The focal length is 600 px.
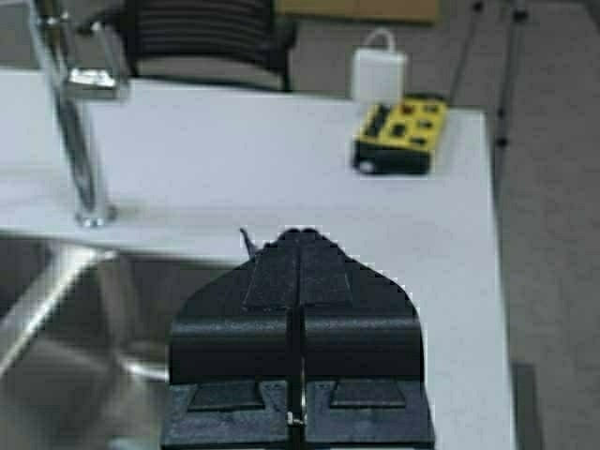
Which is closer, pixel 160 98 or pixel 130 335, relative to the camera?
pixel 130 335

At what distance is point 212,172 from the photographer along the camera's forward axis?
832mm

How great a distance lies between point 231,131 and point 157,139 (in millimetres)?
110

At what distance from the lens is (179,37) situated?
180.5 cm

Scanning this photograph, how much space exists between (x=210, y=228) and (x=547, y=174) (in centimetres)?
197.0

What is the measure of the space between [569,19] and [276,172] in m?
3.691

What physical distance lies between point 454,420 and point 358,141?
431 millimetres

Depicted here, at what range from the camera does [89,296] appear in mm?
727

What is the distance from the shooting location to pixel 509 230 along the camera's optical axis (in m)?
2.112

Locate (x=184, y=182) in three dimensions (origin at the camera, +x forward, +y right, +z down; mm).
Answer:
(812, -191, -39)

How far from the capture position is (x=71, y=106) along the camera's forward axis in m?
0.679

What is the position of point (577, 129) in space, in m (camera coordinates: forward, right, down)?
(2.716, 1.128, -0.369)

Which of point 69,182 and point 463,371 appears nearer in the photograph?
point 463,371

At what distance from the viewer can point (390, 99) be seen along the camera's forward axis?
0.944 meters

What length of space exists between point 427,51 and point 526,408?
2.392 m

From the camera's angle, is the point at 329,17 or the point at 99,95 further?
the point at 329,17

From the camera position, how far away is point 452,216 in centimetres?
75.9

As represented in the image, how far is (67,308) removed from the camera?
72.2cm

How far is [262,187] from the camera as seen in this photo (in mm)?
803

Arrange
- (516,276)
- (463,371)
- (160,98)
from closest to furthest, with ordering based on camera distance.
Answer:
(463,371) < (160,98) < (516,276)

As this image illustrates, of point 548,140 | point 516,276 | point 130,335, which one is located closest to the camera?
point 130,335

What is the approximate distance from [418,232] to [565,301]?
128.1 centimetres

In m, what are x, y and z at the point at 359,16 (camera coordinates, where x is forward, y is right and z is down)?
(3.941, 0.214, -1.277)
